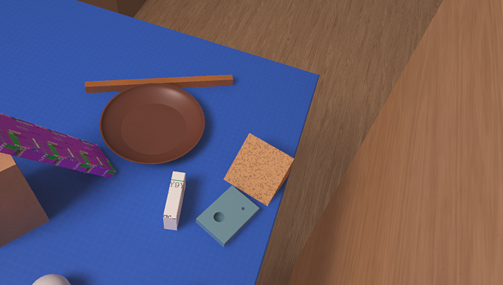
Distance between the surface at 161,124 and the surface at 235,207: 17 cm
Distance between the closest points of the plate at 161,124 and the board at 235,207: 7 cm
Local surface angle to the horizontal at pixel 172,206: 0°
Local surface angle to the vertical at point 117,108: 59°
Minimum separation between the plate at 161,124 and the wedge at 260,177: 6 cm
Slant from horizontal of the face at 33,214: 90°
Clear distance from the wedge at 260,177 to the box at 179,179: 5 cm
